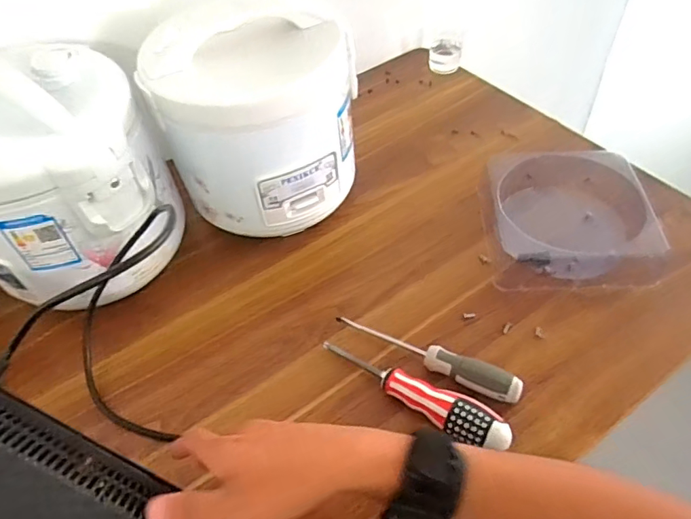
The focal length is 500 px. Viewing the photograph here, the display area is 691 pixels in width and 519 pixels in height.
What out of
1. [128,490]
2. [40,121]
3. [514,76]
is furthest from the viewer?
[514,76]

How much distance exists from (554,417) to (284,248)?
335 mm

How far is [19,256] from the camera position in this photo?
0.46 m

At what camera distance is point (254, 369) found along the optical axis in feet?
1.64

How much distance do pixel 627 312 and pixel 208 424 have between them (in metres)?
0.42

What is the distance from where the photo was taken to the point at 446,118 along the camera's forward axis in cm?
75.3

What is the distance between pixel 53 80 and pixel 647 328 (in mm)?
617

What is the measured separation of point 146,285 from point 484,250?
0.38 meters

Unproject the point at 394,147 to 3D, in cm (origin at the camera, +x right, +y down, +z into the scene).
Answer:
(6.9, -15.8, 71.2)

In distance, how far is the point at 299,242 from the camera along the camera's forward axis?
600 millimetres

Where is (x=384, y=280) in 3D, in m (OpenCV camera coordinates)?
(0.043, 0.024, 0.555)

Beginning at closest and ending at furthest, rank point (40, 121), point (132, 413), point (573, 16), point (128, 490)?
point (128, 490)
point (40, 121)
point (132, 413)
point (573, 16)

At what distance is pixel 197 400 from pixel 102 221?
187 mm

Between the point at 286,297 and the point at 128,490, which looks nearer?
the point at 128,490

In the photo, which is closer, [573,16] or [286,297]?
[286,297]

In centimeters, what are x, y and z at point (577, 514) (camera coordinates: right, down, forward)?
(14.0, 15.3, 30.4)

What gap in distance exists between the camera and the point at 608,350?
489 mm

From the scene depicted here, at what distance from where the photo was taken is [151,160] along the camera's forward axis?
0.50m

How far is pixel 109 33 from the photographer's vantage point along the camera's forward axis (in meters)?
0.57

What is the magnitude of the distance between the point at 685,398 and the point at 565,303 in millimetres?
1010

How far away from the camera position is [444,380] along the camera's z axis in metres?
0.47

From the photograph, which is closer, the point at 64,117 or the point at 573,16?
the point at 64,117

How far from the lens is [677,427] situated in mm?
1266
